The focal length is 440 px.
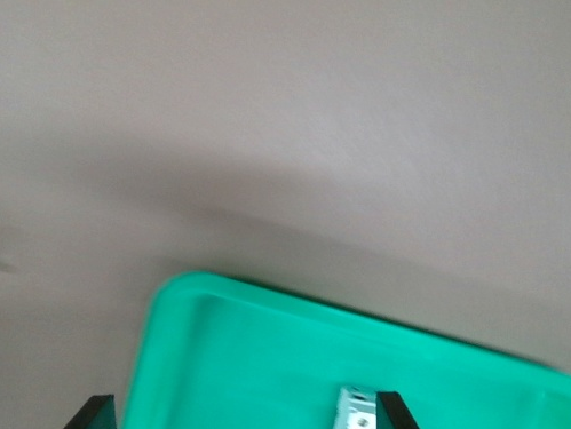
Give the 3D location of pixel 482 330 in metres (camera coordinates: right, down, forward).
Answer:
(0.152, 0.089, 0.339)

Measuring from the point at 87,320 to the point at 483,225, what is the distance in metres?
0.310

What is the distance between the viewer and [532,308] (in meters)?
0.337

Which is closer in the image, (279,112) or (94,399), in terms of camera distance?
(94,399)

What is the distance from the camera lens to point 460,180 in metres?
0.325

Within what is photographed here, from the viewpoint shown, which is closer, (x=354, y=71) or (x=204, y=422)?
(x=354, y=71)

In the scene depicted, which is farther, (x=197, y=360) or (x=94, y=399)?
(x=197, y=360)

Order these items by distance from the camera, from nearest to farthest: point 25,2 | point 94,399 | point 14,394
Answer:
point 94,399
point 25,2
point 14,394

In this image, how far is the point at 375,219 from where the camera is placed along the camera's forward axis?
329 millimetres

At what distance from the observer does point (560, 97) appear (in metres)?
0.319

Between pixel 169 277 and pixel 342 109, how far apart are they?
0.178 m

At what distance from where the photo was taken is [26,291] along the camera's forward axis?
0.334 m

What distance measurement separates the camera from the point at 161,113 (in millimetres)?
319

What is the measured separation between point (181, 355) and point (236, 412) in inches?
2.61

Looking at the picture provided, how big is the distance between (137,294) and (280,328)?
113 mm

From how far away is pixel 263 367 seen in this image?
0.341 metres

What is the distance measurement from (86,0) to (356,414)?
34.4cm

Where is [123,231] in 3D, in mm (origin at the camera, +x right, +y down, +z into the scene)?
(-122, 13, 329)

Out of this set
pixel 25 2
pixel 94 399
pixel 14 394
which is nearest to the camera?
pixel 94 399

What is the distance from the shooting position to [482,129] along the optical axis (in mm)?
321

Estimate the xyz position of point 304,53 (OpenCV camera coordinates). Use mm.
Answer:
(13, -112, 314)

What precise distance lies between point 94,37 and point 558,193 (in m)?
0.351

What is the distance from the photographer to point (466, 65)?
1.037 ft
